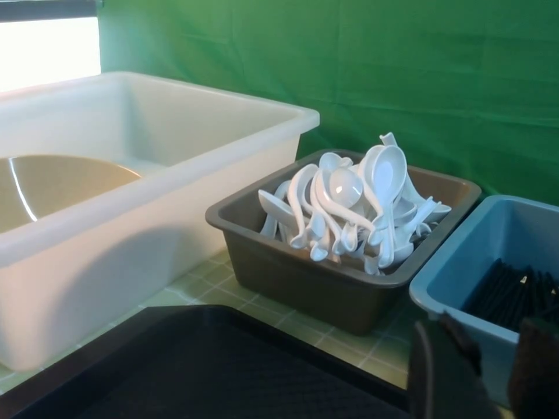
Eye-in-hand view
Q: distance the blue box seen at [492, 350] and the green cloth backdrop seen at [428, 70]
Measure in millimetres. No need to be exact. Tell me briefly.
A: 356 mm or so.
Q: How distant is the spot at pixel [179, 95] from the spot at pixel [258, 122]? Measure in millimetres. No need to be exact. Tell me briefly.
A: Approximately 154 mm.
Q: Estimate how far from the lens the spot at pixel [242, 354] is. Measure in millimetres. No need to be exact. Answer in a sentence.
A: The depth is 491 mm.
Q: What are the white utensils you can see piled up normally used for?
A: They are spoons, normally used for eating or serving soup and other foods.
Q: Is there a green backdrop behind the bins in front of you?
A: Yes, a green backdrop hangs behind the bins.
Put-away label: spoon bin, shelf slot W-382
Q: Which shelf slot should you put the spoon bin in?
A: Slot W-382
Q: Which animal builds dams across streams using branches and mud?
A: The beaver
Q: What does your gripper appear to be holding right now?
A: My gripper doesn't appear to be holding anything.
Q: Tell me how far into the scene the green cloth backdrop seen at [428, 70] sits, measured from the camera. Measure in millimetres. No need to be exact. Tell me briefly.
A: 637 mm, roughly.
